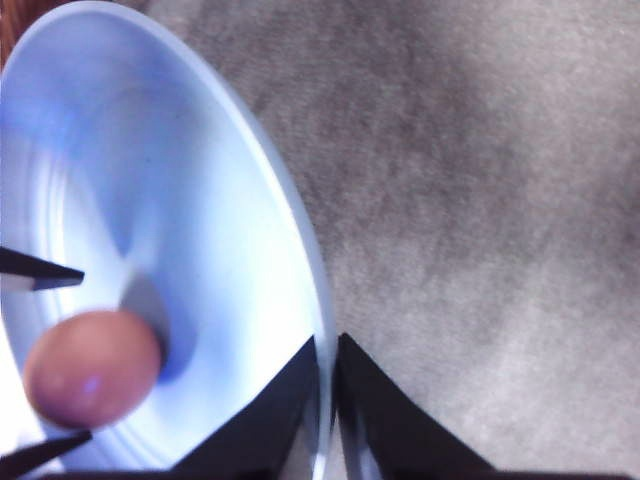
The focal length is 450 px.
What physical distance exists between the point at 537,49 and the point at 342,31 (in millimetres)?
76

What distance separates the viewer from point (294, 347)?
136mm

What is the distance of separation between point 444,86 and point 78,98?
13.3 centimetres

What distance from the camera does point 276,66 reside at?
0.203 m

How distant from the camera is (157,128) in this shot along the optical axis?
6.14 inches

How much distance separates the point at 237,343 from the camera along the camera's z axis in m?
0.156

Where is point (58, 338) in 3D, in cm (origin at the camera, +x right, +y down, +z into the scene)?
(-9.9, 3.7, 16.7)

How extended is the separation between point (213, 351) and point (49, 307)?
0.095 metres

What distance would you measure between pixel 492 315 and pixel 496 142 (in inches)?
2.35

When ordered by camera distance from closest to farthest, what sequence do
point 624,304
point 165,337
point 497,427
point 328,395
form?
point 328,395 → point 624,304 → point 497,427 → point 165,337

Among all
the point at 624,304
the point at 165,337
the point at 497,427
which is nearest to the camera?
the point at 624,304

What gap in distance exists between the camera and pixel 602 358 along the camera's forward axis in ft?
0.464

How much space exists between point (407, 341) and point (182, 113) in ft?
0.381

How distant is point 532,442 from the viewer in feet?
0.506

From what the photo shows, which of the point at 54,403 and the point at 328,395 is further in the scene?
the point at 54,403

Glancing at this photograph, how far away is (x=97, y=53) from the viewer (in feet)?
0.481

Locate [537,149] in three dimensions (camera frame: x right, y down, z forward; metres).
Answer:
(0.068, -0.029, 0.147)

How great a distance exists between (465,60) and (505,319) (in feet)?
0.298

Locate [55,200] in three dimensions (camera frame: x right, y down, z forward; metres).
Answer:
(-0.117, -0.016, 0.195)

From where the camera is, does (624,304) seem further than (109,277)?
No

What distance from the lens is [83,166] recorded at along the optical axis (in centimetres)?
18.5

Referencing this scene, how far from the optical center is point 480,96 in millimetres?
156

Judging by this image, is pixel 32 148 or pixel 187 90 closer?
pixel 187 90
